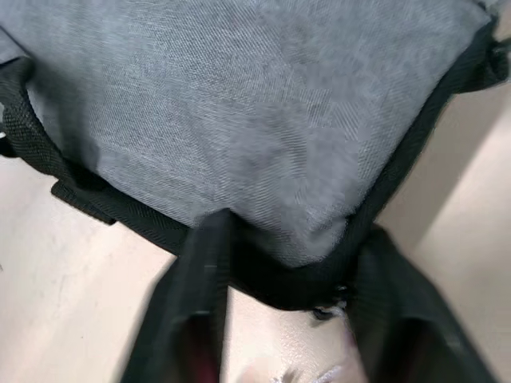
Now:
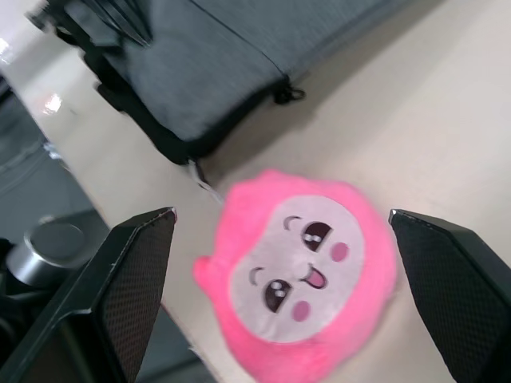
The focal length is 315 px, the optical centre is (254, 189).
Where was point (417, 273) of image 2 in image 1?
on the gripper
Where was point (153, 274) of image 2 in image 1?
on the gripper
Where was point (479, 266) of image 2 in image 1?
on the gripper
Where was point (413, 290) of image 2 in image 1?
on the gripper
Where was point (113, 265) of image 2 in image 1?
on the gripper
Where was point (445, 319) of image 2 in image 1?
on the gripper
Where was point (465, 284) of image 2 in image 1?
on the gripper
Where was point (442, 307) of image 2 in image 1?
on the gripper
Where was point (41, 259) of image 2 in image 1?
out of view
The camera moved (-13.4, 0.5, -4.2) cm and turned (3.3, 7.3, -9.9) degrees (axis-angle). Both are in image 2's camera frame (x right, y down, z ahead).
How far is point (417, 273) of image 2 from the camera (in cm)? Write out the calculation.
In image 1: it moves with the camera, so can't triangulate
Depth ≈ 8.8 cm
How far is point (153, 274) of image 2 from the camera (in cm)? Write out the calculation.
In image 1: it moves with the camera, so can't triangulate
Depth ≈ 8.2 cm
